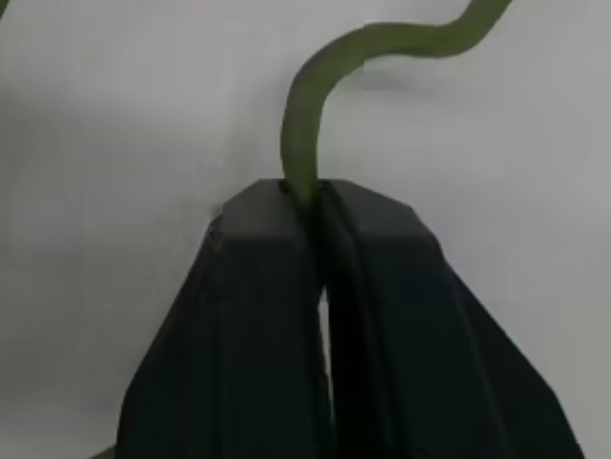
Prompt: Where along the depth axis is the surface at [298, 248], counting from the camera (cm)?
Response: about 7.9 centimetres

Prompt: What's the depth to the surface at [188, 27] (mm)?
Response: about 118 millimetres

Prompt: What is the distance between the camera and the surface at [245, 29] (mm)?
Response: about 122 millimetres

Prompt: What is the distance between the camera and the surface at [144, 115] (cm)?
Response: about 11.3 centimetres

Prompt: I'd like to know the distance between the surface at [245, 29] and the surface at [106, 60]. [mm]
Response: about 22 millimetres

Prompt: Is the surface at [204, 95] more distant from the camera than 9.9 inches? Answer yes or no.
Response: no

